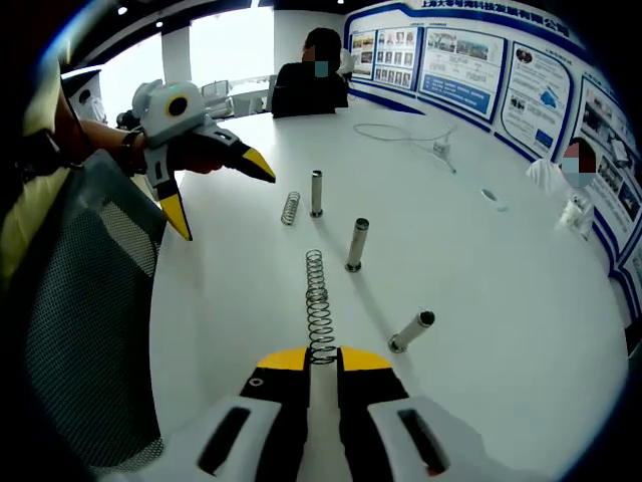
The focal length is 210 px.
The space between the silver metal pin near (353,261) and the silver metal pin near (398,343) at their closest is 74 millimetres.
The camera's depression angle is 47 degrees.
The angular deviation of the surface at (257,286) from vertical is 90 degrees.
